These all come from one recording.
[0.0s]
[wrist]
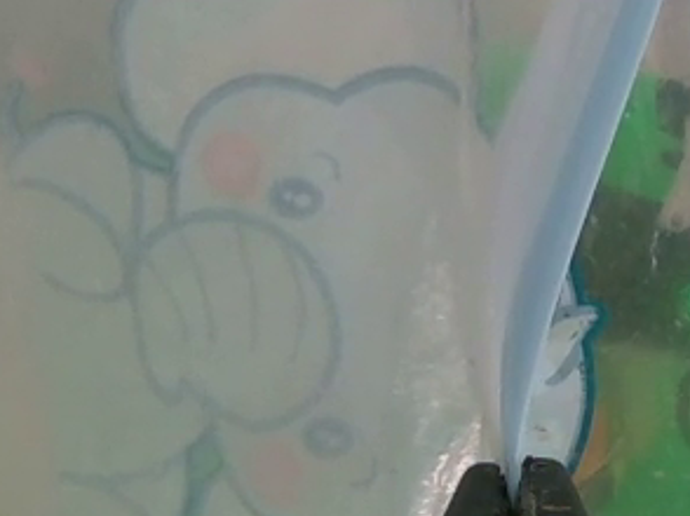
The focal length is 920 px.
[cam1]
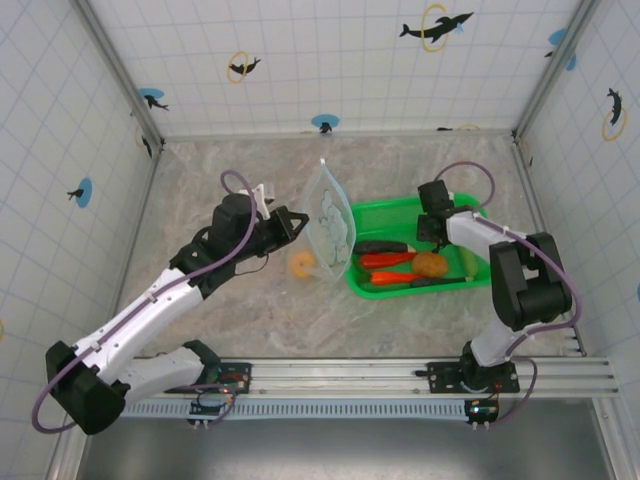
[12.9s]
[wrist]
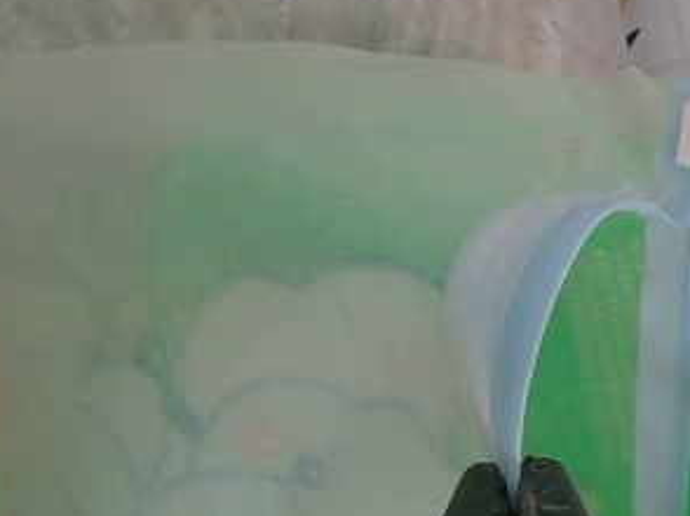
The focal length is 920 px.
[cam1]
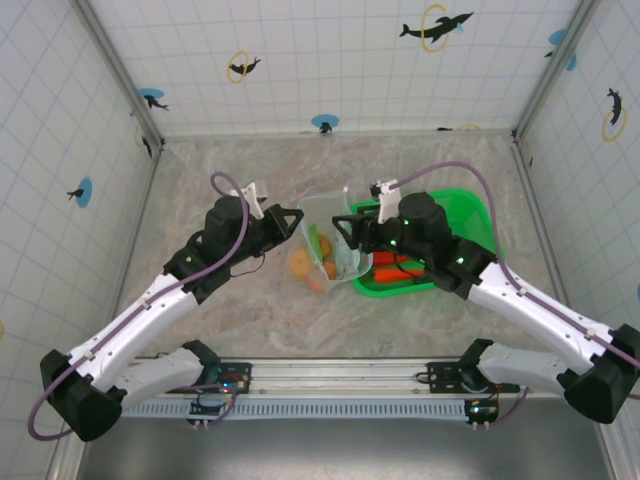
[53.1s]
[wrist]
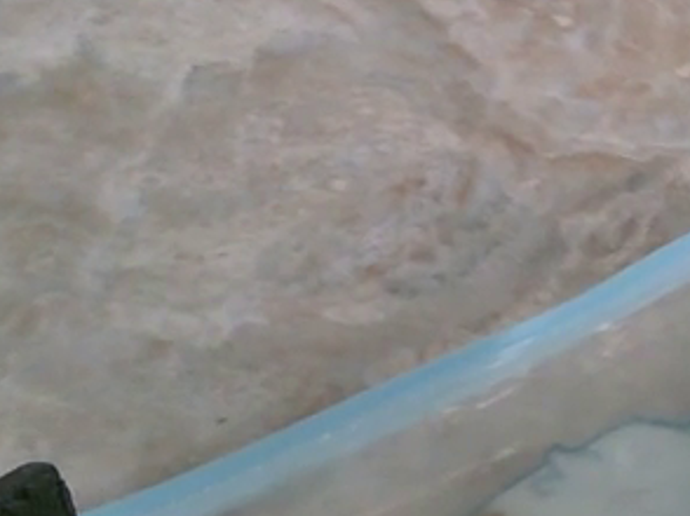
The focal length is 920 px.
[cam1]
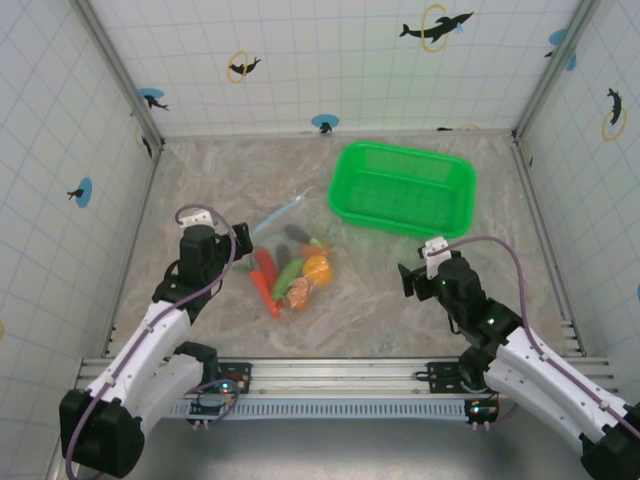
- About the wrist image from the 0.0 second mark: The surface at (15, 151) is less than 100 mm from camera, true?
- no
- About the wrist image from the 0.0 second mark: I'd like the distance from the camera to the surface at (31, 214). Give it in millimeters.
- 225 mm
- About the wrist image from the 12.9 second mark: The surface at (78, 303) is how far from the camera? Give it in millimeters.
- 317 mm
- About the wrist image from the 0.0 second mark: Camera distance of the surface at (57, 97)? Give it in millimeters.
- 231 mm
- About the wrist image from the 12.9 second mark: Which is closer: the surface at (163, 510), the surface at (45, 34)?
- the surface at (163, 510)
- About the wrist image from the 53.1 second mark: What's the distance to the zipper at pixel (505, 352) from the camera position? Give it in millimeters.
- 279 mm
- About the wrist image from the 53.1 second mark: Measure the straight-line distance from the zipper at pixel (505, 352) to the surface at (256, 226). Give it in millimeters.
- 84 mm
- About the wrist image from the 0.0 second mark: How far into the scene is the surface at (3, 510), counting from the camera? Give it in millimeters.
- 207 mm
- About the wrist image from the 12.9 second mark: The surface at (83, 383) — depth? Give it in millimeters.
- 306 mm
